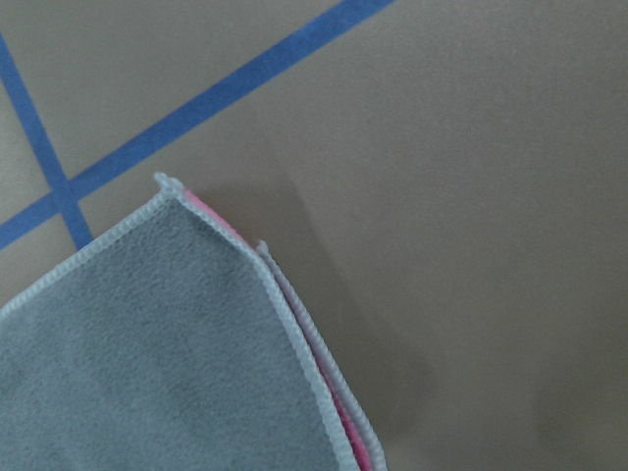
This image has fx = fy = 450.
Along the viewing axis, the point at x=157, y=297 lies beyond the point at x=499, y=243 by 1.2 inches.
Between the point at x=537, y=282 and the point at x=42, y=145, the one more in the foreground is the point at x=537, y=282.
The point at x=258, y=157 appears at a camera distance of 6.8 inches.
The camera sees the point at x=521, y=270 at a depth of 5.9 inches.
From the lens, the point at x=488, y=442 is about 6.2 inches away.
Straight-line distance, the point at x=499, y=243 to the point at x=488, y=442: 2.7 inches.
The actual distance between the point at x=157, y=297 and the point at x=42, y=145 is close to 3.4 inches.
